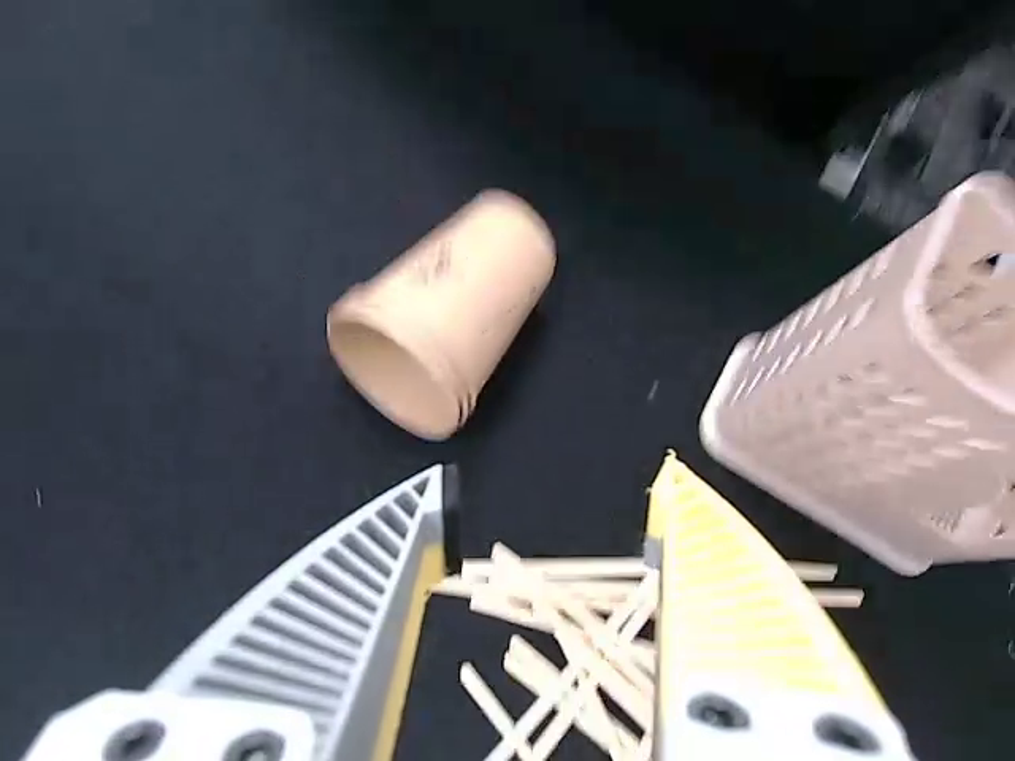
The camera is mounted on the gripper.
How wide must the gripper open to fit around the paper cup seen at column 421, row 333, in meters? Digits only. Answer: 0.067
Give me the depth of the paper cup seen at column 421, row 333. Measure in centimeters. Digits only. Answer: 31.3
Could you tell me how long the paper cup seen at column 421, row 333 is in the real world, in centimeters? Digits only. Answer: 12.7
